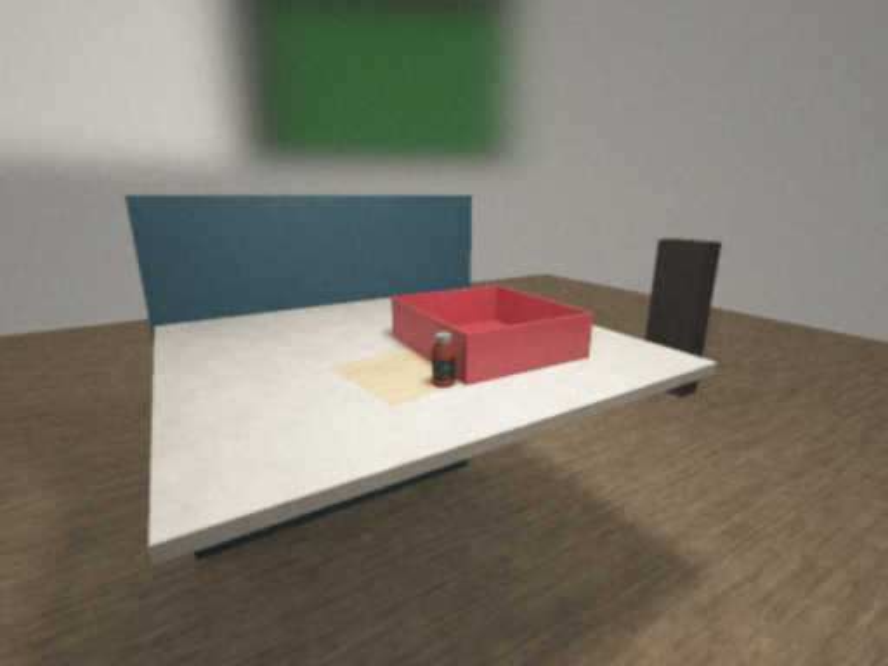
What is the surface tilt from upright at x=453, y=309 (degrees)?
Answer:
0
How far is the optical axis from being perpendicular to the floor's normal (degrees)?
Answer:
17
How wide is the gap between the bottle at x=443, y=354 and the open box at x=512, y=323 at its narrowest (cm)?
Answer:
1
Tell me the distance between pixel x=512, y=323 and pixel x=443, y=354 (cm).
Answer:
47
